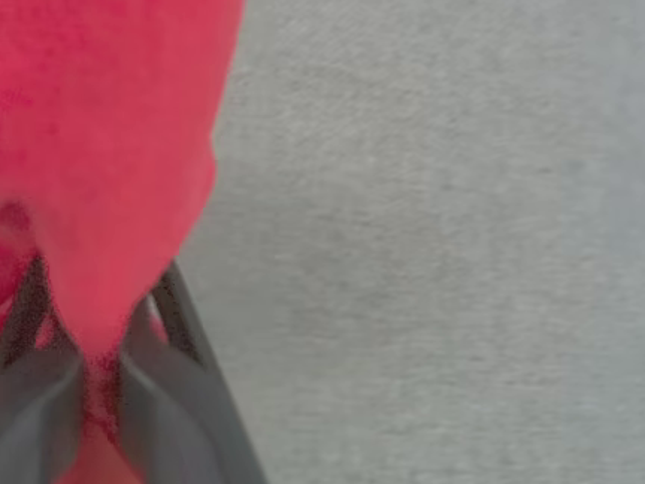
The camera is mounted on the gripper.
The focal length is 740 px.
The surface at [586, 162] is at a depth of twenty-seven centimetres.
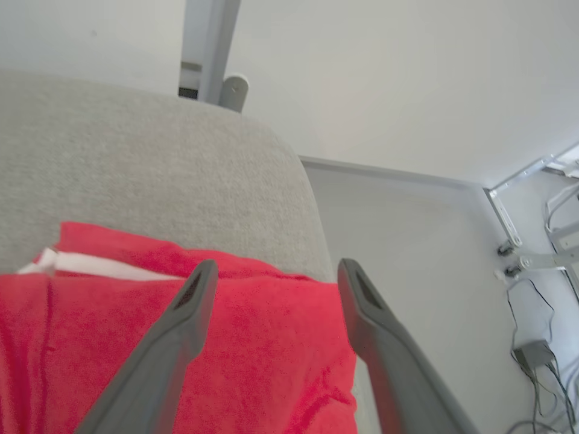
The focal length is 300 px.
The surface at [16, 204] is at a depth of nineteen centimetres.
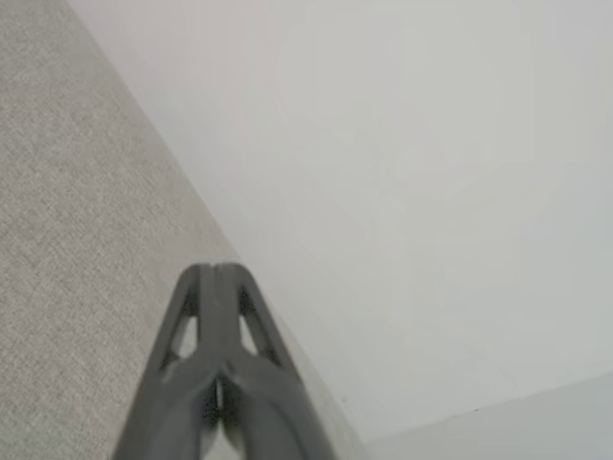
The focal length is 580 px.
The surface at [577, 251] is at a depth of seventy centimetres.
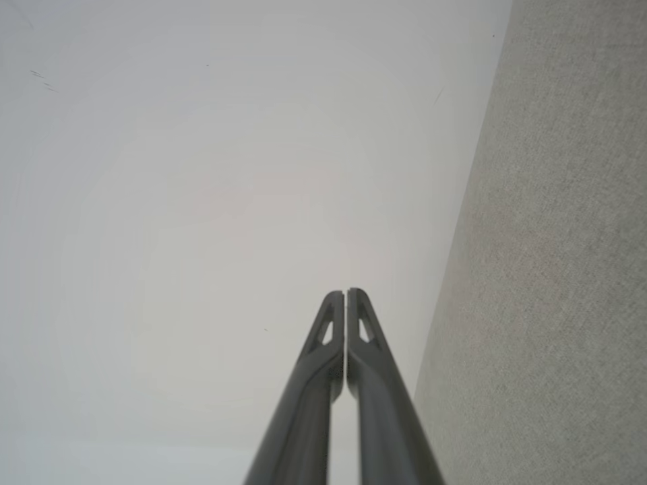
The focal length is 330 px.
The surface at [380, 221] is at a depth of fifty-four centimetres.
